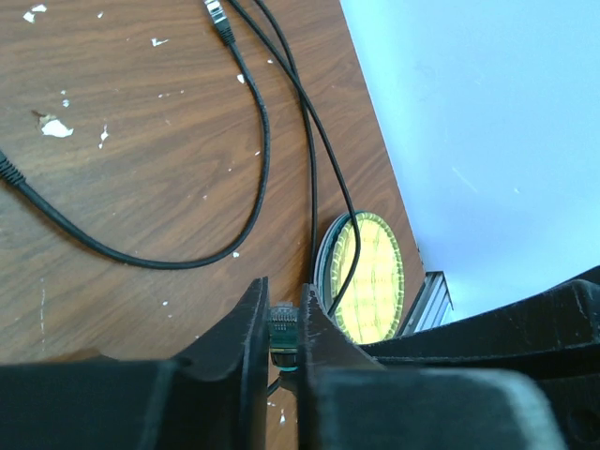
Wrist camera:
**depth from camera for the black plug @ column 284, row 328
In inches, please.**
The camera is 5.3 in from the black plug @ column 284, row 328.

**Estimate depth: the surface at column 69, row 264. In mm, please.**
Estimated at 238 mm.

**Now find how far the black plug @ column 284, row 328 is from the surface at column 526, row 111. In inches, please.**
I get 22.4 in.

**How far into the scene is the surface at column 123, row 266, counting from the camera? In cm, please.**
26.5 cm from the camera.

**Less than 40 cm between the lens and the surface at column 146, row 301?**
yep

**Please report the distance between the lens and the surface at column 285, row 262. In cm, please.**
40.0 cm.

